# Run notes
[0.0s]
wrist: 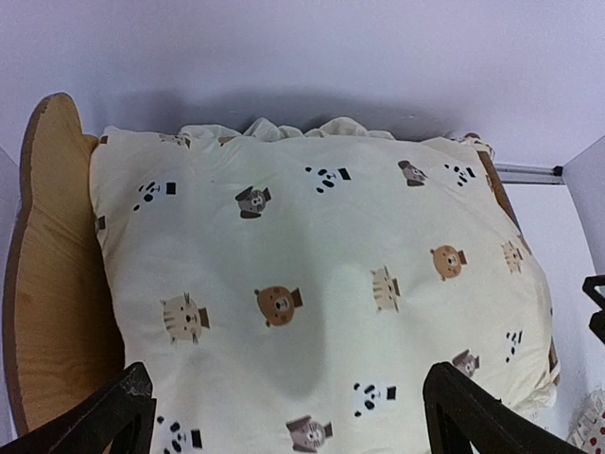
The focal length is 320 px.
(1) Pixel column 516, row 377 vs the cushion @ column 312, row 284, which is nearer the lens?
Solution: cushion @ column 312, row 284
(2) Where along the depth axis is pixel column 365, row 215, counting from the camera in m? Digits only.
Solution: 0.226
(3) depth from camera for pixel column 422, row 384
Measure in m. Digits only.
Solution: 0.196
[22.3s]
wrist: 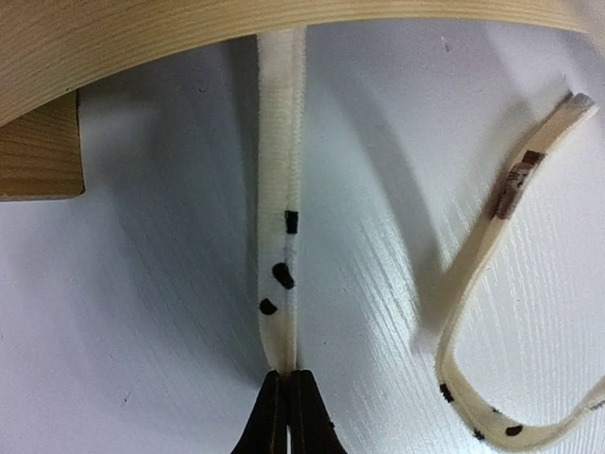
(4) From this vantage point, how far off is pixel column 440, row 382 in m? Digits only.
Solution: 0.092
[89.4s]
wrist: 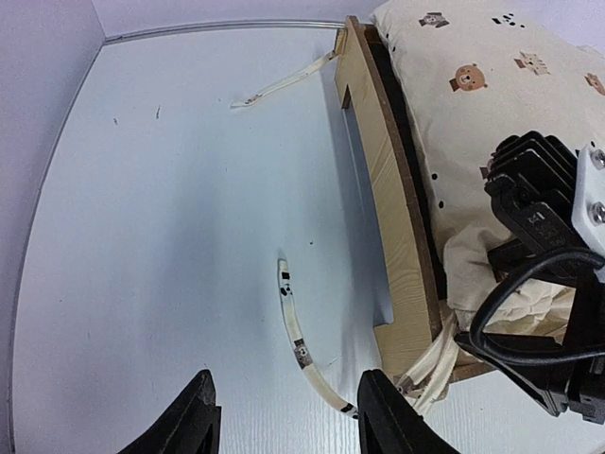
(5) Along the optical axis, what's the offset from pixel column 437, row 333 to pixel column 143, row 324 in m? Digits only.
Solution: 0.096
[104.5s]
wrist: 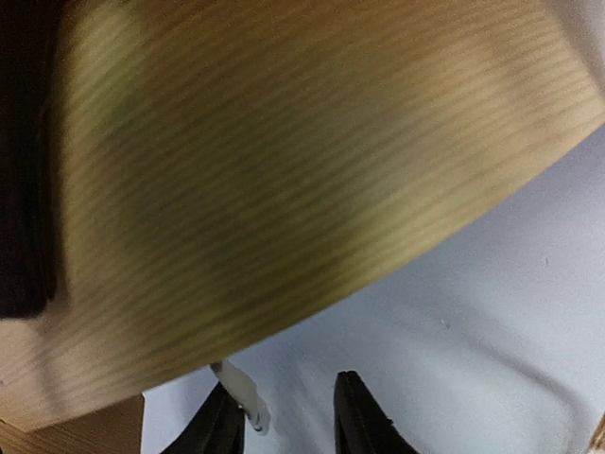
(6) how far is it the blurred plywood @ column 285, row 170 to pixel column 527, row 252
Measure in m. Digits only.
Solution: 0.132
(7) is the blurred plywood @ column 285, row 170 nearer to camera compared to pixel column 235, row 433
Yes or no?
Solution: yes
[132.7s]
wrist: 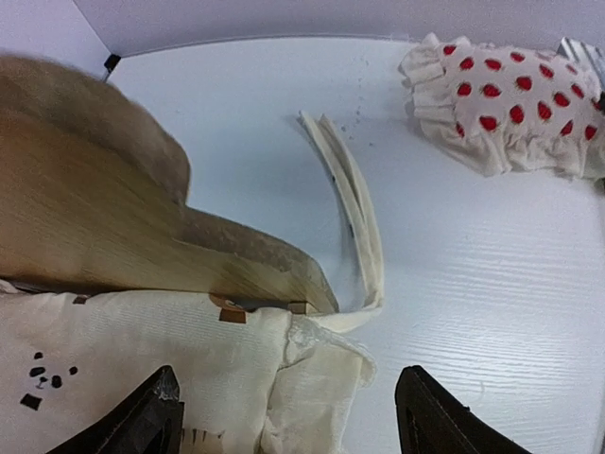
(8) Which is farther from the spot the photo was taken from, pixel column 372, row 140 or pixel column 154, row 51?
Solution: pixel column 154, row 51
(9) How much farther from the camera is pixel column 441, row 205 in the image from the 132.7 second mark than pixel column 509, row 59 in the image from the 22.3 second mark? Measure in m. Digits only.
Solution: 0.179
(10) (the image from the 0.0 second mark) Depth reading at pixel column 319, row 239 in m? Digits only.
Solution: 0.209
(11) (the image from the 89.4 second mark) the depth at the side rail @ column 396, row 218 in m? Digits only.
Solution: 0.238
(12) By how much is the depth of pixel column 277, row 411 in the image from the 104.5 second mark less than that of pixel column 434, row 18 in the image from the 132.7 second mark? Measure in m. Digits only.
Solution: 0.187
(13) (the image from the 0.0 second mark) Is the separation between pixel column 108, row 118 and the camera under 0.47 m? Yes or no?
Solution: yes
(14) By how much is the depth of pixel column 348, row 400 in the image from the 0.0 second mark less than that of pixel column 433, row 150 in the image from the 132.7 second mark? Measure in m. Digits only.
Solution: 0.107
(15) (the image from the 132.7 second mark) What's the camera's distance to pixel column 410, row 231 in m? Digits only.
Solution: 0.261
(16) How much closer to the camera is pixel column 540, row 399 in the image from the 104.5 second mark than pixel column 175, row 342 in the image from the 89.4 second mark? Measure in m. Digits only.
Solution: 0.196
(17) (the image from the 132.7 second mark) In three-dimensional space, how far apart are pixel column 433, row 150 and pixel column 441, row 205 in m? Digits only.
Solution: 0.059
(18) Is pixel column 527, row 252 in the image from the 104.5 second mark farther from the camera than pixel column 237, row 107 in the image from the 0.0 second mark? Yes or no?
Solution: no
